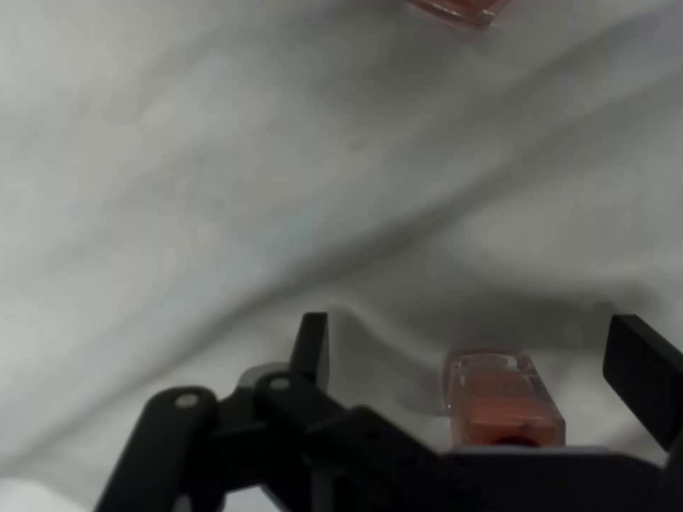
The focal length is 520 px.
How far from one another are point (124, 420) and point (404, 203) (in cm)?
12.4

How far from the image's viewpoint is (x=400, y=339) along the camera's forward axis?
171 millimetres

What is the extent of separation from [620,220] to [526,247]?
0.095 ft

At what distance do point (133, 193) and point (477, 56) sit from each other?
0.114 metres

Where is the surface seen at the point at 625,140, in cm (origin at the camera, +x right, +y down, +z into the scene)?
(8.4, -3.4, 15.1)

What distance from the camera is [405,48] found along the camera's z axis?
153 mm

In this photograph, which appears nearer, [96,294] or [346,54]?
[346,54]

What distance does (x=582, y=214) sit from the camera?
0.157 m

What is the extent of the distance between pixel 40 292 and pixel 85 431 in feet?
0.170

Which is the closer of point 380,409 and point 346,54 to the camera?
point 346,54

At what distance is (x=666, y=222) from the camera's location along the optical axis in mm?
154

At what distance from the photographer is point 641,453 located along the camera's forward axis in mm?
172

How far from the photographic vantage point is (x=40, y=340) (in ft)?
0.603

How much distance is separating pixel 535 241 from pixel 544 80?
48 millimetres

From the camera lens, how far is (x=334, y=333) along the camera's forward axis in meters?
0.173

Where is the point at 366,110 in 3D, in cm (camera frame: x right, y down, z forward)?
(0.8, -4.4, 15.8)

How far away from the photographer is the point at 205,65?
0.159 meters

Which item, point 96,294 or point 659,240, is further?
point 96,294

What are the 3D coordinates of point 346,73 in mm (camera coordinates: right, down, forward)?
(2, -54, 156)

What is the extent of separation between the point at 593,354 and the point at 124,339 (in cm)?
15.6

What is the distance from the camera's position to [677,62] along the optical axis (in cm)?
14.5
